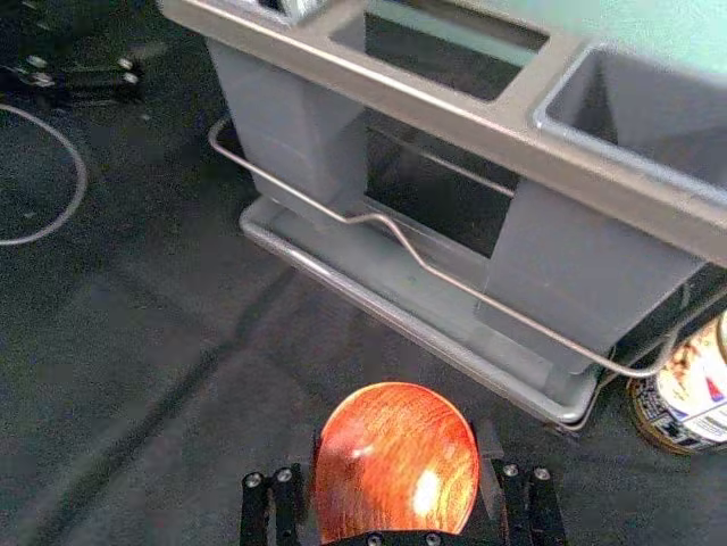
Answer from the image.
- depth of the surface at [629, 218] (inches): 5
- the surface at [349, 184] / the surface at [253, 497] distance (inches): 7
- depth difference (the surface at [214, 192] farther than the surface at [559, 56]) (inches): 7
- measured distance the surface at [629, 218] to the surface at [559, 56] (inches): 2
